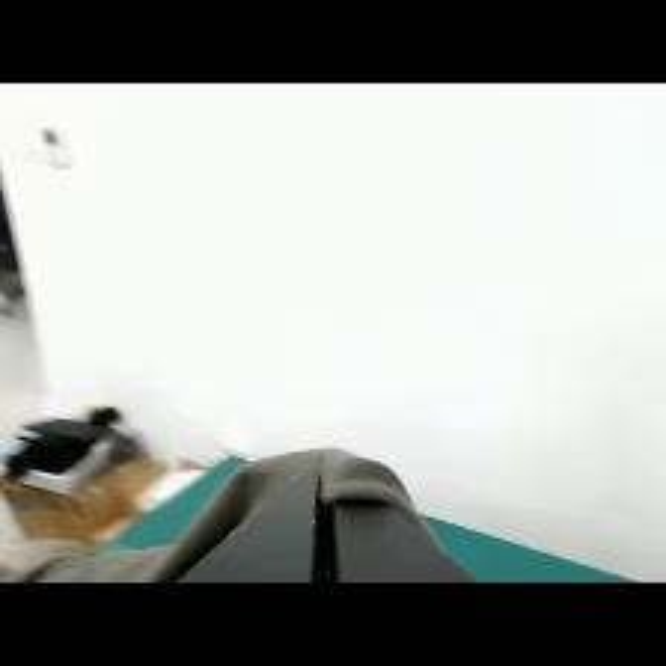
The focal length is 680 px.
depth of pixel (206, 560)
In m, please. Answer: 0.113 m
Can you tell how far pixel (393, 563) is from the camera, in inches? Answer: 4.3 in
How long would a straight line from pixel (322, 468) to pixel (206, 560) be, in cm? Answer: 4.9 cm
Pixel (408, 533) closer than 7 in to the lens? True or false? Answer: true
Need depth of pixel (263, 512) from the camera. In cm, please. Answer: 13.2 cm
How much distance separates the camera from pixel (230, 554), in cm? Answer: 11.4 cm
